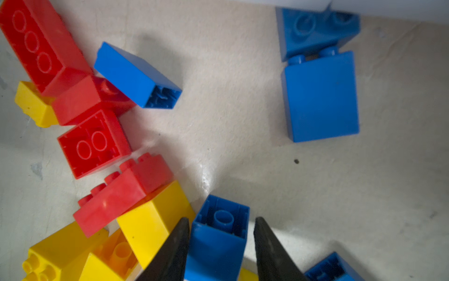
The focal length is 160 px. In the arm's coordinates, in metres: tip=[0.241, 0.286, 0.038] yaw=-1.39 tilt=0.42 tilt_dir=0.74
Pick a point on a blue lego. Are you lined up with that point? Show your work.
Blue lego: pixel (219, 245)
Where the gripper would land: (220, 228)
Gap right in the image ≈ 0.000 m
Gap up in the image ≈ -0.003 m
Image right, in the arm's axes = (cos(yaw), sin(yaw)) = (cos(-1.39), sin(-1.39)) = (0.180, -0.984)
Image up, in the arm's axes = (-sin(yaw), cos(yaw)) = (0.984, 0.180)
Move = gap right × image right + gap up × image up = 0.000 × (0.180, -0.984) + (-0.003) × (0.984, 0.180) = (-0.003, -0.001) m
Target = tip + move = (0.241, 0.286) + (-0.003, -0.001) = (0.238, 0.285) m
Distance to move = √((-0.003)² + (-0.001)²) = 0.003 m
Lined up (within 0.02 m)? 0.003 < 0.02, so yes
